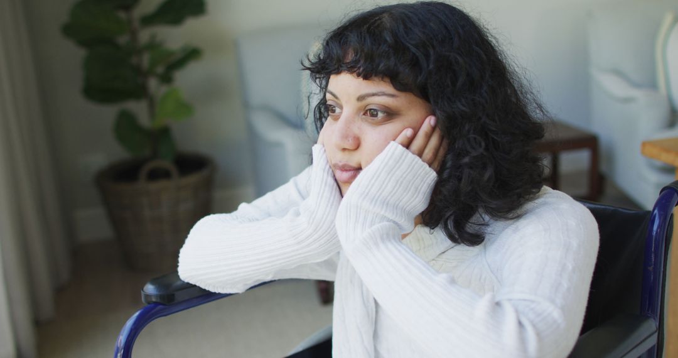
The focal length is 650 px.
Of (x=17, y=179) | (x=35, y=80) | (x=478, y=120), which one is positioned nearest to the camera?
(x=478, y=120)

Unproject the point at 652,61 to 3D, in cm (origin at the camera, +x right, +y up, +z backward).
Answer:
(138, 52, -285)

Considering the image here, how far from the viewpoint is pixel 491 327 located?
0.74 m

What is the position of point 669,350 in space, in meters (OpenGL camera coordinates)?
(0.79, -0.41, -1.55)

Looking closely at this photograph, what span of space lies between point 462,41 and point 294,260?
16.1 inches

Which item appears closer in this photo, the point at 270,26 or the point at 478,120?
the point at 478,120

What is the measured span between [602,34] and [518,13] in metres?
0.46

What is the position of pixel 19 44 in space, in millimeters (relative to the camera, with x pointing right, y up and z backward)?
(-1186, 497, -2404)

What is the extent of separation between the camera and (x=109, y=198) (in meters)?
2.50

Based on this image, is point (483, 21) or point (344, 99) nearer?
point (344, 99)

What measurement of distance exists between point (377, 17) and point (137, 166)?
6.69 feet

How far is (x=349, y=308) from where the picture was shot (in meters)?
1.04

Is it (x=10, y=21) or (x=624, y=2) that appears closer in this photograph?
(x=10, y=21)

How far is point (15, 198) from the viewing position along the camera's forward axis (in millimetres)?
2121

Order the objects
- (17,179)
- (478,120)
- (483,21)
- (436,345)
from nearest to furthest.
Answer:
(436,345)
(478,120)
(483,21)
(17,179)

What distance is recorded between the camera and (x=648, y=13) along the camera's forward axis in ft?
9.49

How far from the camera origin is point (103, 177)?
2584 mm

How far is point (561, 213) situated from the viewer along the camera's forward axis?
2.85 feet

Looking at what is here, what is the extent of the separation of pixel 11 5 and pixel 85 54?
15.3 inches

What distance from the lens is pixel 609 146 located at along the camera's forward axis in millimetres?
2828

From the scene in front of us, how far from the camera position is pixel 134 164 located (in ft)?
9.00

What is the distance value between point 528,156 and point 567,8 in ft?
8.39

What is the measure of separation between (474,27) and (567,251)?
0.34m
